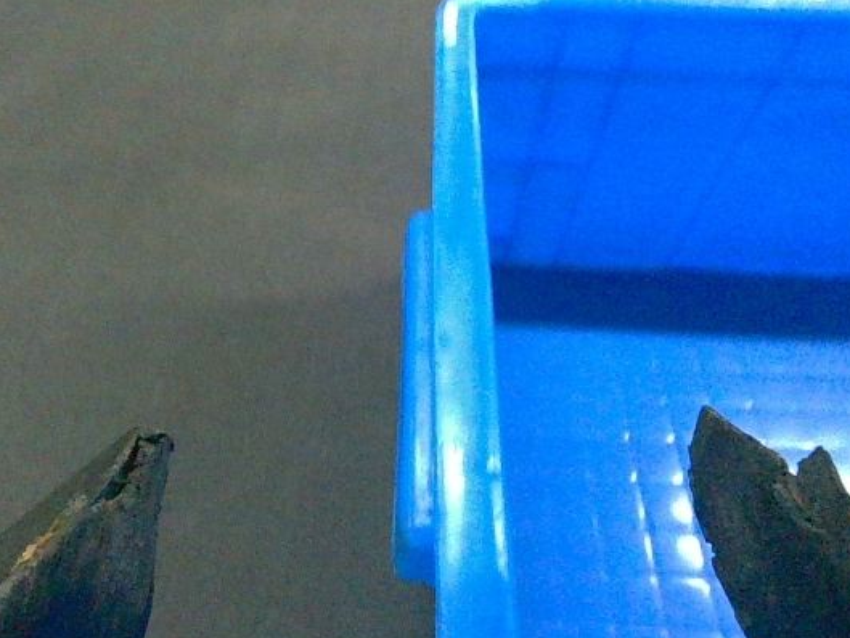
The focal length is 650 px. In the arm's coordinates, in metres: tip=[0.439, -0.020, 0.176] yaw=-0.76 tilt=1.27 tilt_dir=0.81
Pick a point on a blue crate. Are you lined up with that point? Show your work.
Blue crate: pixel (641, 246)
Going straight down, the gripper lands at: (416, 561)
Gap right in the image ≈ 0.137 m
Gap up in the image ≈ 0.204 m
Image right, in the arm's axes = (cos(yaw), sin(yaw)) = (cos(-0.76), sin(-0.76)) = (0.725, -0.689)
Image up, in the arm's axes = (-sin(yaw), cos(yaw)) = (0.689, 0.725)
Move = gap right × image right + gap up × image up = 0.137 × (0.725, -0.689) + 0.204 × (0.689, 0.725) = (0.240, 0.054) m
Target = tip + move = (0.439, -0.020) + (0.240, 0.054) = (0.679, 0.034) m
Distance to move = √(0.240² + 0.054²) = 0.246 m
Lined up (within 0.02 m)? 0.246 ≥ 0.02, so no
